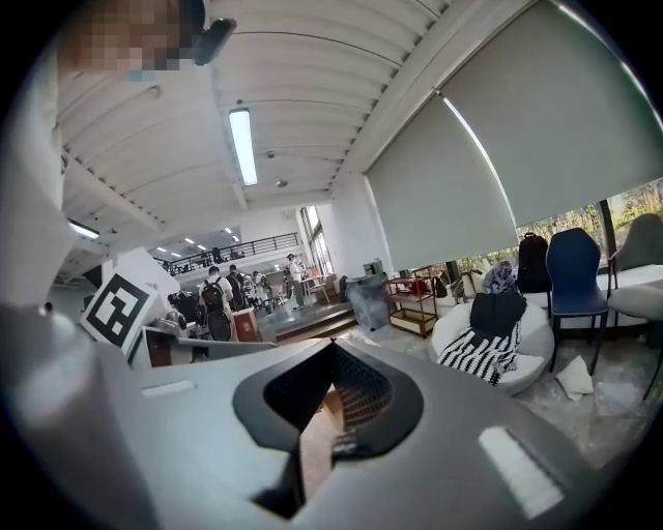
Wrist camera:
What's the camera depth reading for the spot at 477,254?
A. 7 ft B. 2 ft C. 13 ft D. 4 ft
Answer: D
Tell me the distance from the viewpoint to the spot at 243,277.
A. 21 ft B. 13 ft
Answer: B
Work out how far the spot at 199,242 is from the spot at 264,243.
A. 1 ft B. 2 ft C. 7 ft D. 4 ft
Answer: C
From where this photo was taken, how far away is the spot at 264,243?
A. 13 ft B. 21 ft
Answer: A
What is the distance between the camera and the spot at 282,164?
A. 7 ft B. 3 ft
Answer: A
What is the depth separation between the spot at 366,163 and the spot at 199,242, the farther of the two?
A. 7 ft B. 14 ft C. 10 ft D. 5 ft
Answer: D
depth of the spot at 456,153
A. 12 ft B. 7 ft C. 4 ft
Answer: C
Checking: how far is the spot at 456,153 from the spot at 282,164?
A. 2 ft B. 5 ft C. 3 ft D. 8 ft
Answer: D
